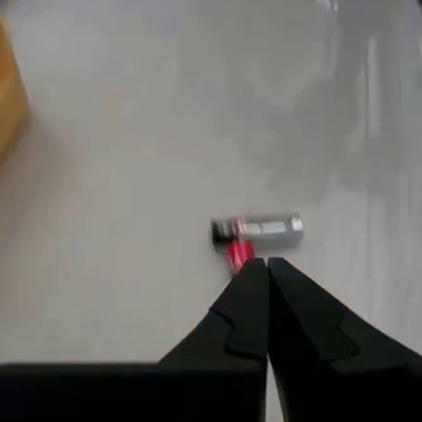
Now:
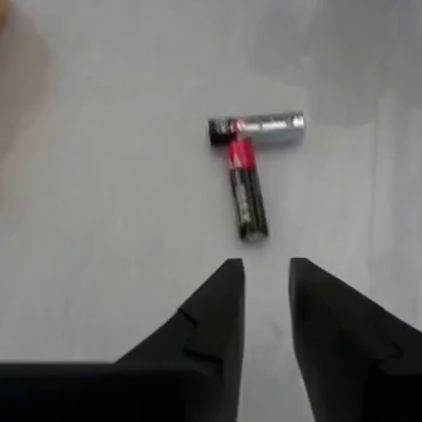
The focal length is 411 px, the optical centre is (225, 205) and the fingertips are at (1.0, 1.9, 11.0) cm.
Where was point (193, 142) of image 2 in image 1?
[195, 242]
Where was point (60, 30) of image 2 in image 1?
[75, 135]
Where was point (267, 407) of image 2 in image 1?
out of view
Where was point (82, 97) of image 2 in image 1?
[91, 197]
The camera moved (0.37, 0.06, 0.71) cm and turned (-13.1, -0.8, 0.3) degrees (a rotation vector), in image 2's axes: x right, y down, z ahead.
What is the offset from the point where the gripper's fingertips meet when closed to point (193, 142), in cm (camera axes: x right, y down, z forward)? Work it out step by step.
In image 1: (195, 242)
Lens distortion: small
Corrected for the turn = (195, 242) rotated by (13.1, 0.8, -0.3) degrees = (201, 148)
Shift in x = 201 - 193 = 8 px, too small to triangulate
Depth ≈ 21.6 cm
Right of the camera = (x - centre x) × depth / focal length = (193 - 225) × 21.6 / 411 = -1.7 cm
Down from the camera = (y - centre y) × depth / focal length = (142 - 205) × 21.6 / 411 = -3.3 cm
Offset = (right, down, depth) - fingertips = (-1.7, -3.3, 21.6) - (1.0, 1.9, 11.0) = (-2.7, -5.2, 10.6) cm
Between the fingers? no
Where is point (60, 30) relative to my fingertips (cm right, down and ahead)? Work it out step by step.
In image 1: (75, 135)
Lens distortion: small
Corrected for the turn = (75, 135) rotated by (13.1, 0.8, -0.3) degrees = (71, 34)
Shift in x = 71 - 60 = 11 px
Pixels from centre = 71 - 225 = -154 px
Depth = (focal length × move right - pixels from centre × move ahead) / shift = (411 × 0.37 - (-154) × 0.71) / 11 = (152.07 - (-109.34)) / 11 = 261.41 / 11 = 23.8 cm
Right of the camera = (x - centre x) × depth / focal length = (60 - 225) × 23.8 / 411 = -9.6 cm
Down from the camera = (y - centre y) × depth / focal length = (30 - 205) × 23.8 / 411 = -10.1 cm
Offset = (right, down, depth) - fingertips = (-9.6, -10.1, 23.8) - (1.0, 1.9, 11.0) = (-10.6, -12.0, 12.8) cm
Between the fingers? no
